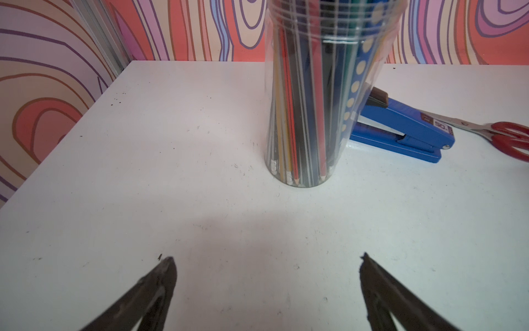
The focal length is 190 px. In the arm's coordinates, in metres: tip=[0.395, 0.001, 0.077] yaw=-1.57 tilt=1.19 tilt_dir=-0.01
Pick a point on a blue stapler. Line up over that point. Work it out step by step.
Blue stapler: pixel (427, 136)
Going straight down, the gripper lands at: (263, 291)
Offset right in the picture ≈ 0.184 m
Offset up in the picture ≈ 0.136 m
Picture right, in the arm's axes = (cos(yaw), sin(yaw)) = (cos(-1.57), sin(-1.57)) = (0.001, -1.000)
Picture up, in the arm's axes = (-sin(yaw), cos(yaw)) = (1.000, 0.001)
Move = offset right · picture right + offset up · picture up = 0.184 · (0.001, -1.000) + 0.136 · (1.000, 0.001) = (0.136, -0.184) m
New position = tip + move = (0.395, 0.001) + (0.136, -0.184) = (0.531, -0.183) m
Length of the move = √(0.136² + (-0.184)²) = 0.229 m
Already lined up (within 0.02 m)? 0.229 ≥ 0.02, so no
